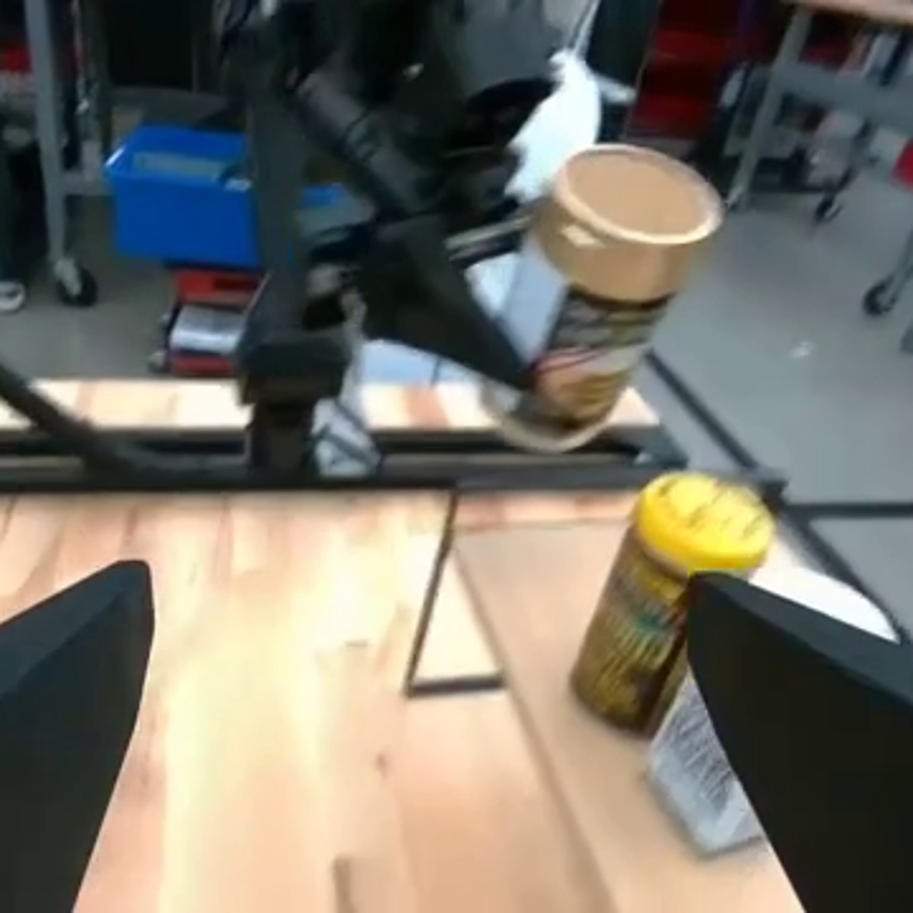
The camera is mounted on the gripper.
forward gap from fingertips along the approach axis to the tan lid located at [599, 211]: 0.218 metres.
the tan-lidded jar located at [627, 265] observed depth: 0.277 metres.
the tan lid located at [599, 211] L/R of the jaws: Right.
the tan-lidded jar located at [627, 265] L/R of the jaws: Right.
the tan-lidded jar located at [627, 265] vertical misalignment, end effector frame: 0.021 metres up.
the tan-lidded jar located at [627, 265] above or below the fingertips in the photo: Above.
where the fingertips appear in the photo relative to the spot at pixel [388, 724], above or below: Above.
